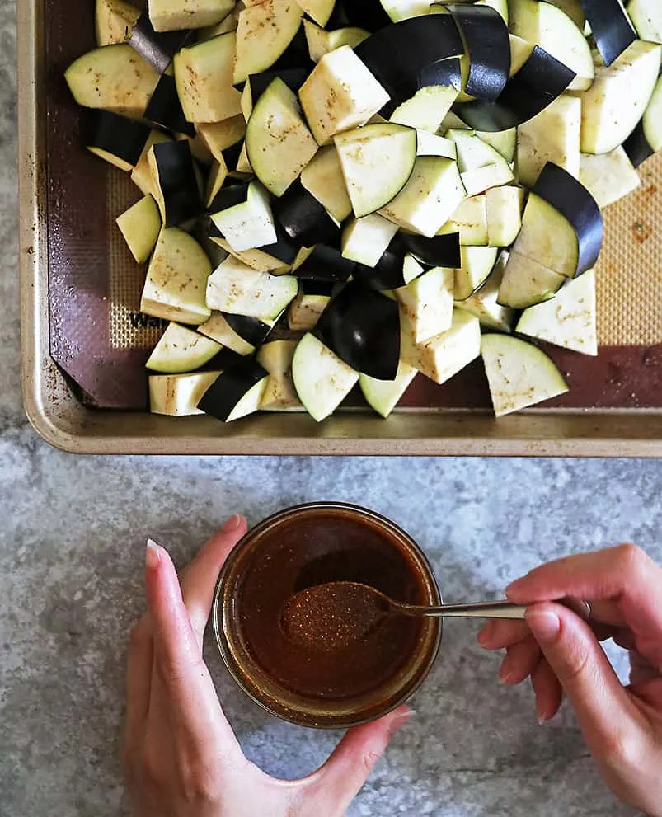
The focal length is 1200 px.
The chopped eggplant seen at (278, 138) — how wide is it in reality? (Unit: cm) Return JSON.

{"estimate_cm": 2.7}

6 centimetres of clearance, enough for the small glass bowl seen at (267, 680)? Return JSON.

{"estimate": false}

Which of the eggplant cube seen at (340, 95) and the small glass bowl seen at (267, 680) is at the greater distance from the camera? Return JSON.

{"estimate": "small glass bowl"}

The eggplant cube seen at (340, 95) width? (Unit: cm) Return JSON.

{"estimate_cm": 3.5}

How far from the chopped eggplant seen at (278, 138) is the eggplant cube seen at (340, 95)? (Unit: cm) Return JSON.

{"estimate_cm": 3.5}

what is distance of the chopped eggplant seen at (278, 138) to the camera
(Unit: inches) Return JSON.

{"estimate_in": 19.1}

